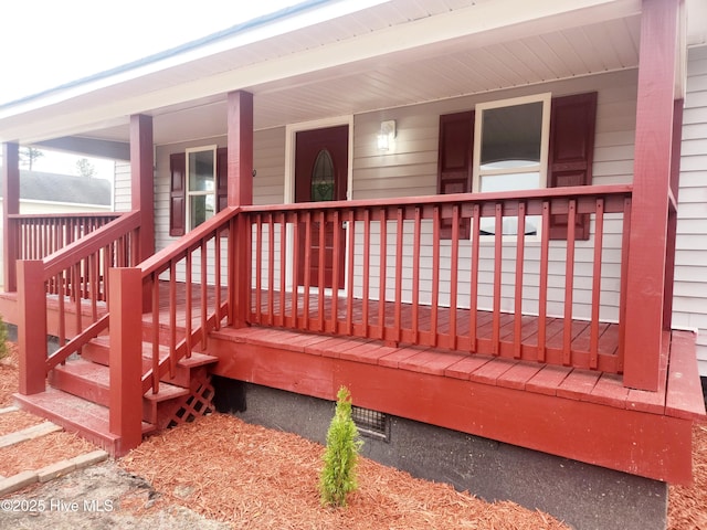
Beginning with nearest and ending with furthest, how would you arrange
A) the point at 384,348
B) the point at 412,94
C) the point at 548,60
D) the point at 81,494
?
the point at 81,494
the point at 384,348
the point at 548,60
the point at 412,94

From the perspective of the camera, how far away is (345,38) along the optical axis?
9.92ft

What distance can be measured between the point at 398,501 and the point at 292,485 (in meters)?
0.55

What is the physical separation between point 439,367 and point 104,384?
2.21m

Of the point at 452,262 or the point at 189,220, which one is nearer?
the point at 452,262

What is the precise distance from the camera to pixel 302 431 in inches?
122

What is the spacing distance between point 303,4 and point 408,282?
9.20ft

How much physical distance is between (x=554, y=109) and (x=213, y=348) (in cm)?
328

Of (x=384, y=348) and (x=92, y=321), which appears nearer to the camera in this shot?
(x=384, y=348)

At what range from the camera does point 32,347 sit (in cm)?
345

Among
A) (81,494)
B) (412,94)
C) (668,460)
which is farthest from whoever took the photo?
(412,94)

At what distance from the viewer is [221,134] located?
6266 mm

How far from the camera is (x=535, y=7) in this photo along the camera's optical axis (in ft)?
8.09

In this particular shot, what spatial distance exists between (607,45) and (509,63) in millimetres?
664

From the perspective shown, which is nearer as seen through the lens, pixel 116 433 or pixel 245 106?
pixel 116 433

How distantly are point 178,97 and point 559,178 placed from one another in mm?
3203

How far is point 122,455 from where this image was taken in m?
2.73

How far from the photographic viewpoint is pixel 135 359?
111 inches

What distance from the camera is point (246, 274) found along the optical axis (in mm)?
3523

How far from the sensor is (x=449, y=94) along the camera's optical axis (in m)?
4.48

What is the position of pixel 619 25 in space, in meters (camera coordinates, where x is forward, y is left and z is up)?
(3.04, -1.66, 1.49)

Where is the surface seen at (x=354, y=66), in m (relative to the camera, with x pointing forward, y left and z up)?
(3.18, 0.00, 1.29)

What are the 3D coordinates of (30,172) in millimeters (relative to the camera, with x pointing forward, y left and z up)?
(22859, 15163, 4329)
